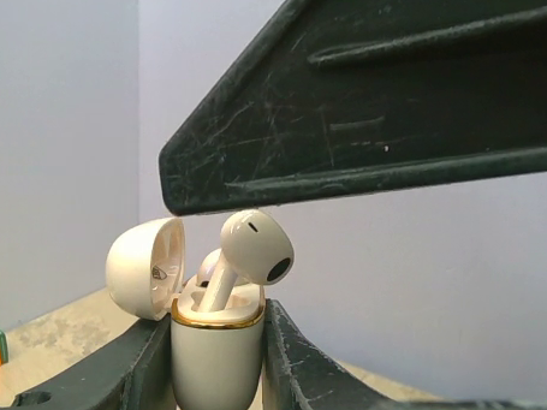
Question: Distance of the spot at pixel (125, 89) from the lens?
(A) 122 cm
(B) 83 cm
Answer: B

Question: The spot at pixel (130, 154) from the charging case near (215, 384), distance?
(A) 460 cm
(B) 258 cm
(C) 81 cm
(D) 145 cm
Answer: C

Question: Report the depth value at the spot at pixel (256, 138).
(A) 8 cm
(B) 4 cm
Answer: A

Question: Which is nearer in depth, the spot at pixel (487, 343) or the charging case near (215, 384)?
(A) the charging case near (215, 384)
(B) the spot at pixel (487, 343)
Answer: A

